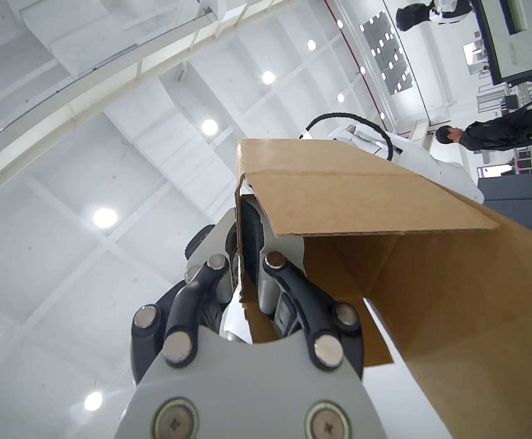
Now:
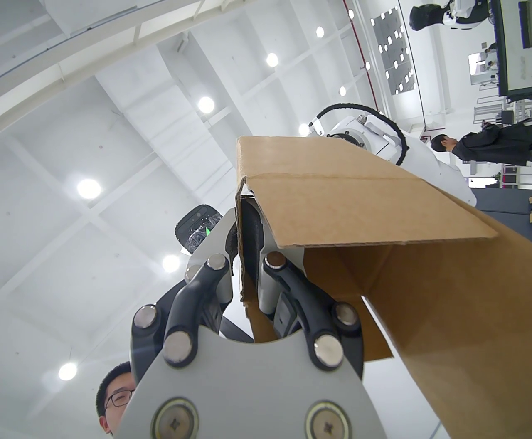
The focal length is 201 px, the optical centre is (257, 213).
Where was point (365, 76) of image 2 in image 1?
[361, 80]
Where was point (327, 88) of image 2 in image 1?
[325, 96]
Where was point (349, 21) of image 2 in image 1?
[339, 31]
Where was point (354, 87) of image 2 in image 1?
[352, 92]
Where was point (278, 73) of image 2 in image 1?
[275, 89]
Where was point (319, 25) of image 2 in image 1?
[310, 39]
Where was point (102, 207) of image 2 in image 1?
[118, 234]
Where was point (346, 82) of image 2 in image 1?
[343, 88]
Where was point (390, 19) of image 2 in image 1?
[379, 23]
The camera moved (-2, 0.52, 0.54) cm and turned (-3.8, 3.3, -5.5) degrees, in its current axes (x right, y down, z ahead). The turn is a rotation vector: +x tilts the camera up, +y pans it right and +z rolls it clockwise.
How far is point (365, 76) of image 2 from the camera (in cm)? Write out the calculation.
Match in image 1: (361, 80)
Lens distortion: too large to triangulate
Depth ≈ 661.4 cm
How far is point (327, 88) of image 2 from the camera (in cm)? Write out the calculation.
Match in image 1: (325, 96)
Lens distortion: small
With the camera's turn undone = (325, 96) rotated by (3.8, -3.3, 5.5) degrees = (326, 87)
Disparity in x = 326 − 327 = -1 px, too small to triangulate
Depth ≈ 613.5 cm
